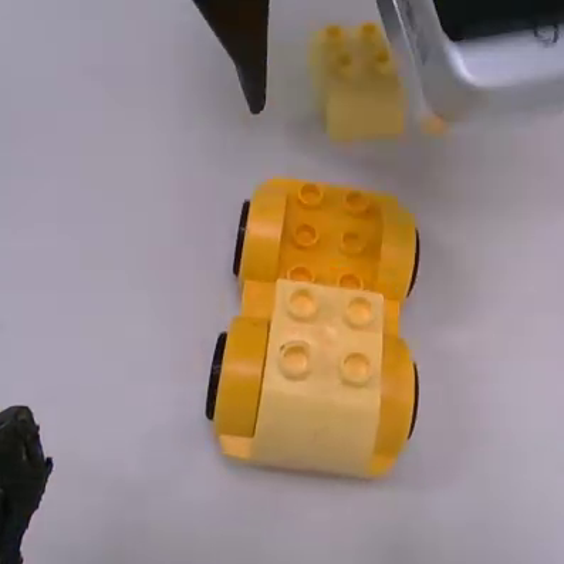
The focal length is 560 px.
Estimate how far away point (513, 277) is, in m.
0.217
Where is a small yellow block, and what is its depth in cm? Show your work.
Location: (361, 104)
Edge pixels: (344, 26), (370, 140)
Size in the image = sqrt((370 - 344)^2 + (140 - 26)^2) = 117 px
Physical size ≈ 4.9 cm
Depth = focal length * physical size / size in the image = 560 * 4.9 / 117 = 23.5 cm
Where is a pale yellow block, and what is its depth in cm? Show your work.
Location: (326, 374)
Edge pixels: (309, 469), (338, 288)
Size in the image = sqrt((338 - 309)^2 + (469 - 288)^2) = 183 px
Physical size ≈ 5.1 cm
Depth = focal length * physical size / size in the image = 560 * 5.1 / 183 = 15.6 cm
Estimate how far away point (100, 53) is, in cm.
24.5
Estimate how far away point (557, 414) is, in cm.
19.3
